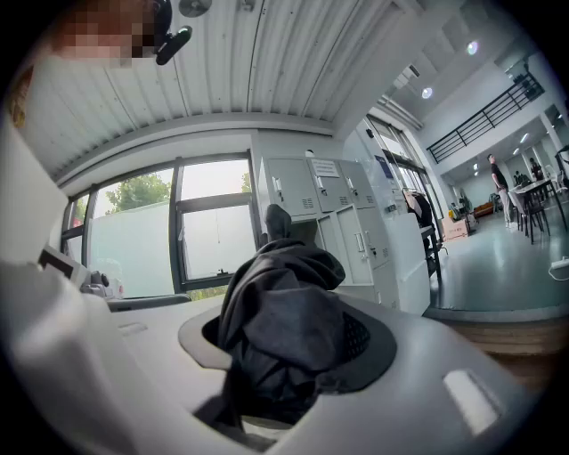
Is it the surface at (353, 216) or the surface at (186, 247) that's farther from the camera? The surface at (186, 247), by depth.
Please compare the surface at (260, 132) and the umbrella at (286, 329) and say which is nearer to the camera. The umbrella at (286, 329) sits closer.
Which of these is closer to the viewer: the surface at (240, 125) or the surface at (404, 206)? the surface at (240, 125)
Would you say the surface at (174, 231) lies more than 2 metres from where the camera is? Yes or no? No
In this picture, how far from the camera is the surface at (394, 178)? Roughly is fine. That's 1.8 metres.
